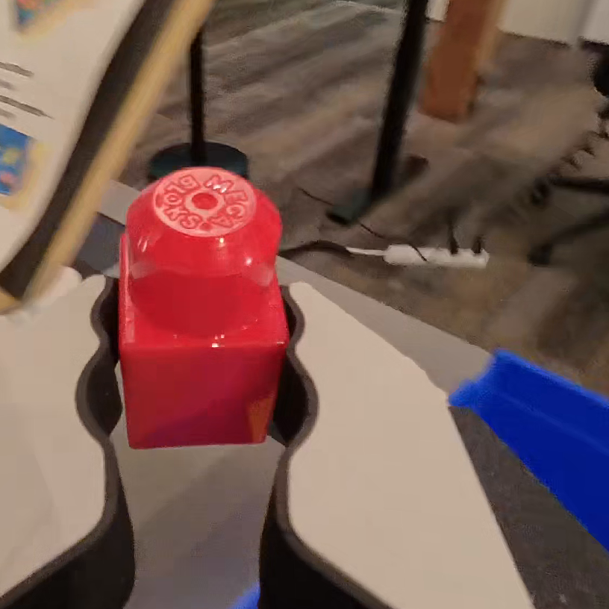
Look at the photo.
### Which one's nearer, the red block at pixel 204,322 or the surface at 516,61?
That would be the red block at pixel 204,322.

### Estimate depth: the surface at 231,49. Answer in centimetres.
Depth: 350.9 cm.

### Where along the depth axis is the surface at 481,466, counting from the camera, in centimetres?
Roughly 8.7 cm from the viewpoint.

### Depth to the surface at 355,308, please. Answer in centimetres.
It's 55.6 cm away.

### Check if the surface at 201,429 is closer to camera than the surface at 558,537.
Nope.

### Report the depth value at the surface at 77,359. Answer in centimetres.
About 9.3 cm.

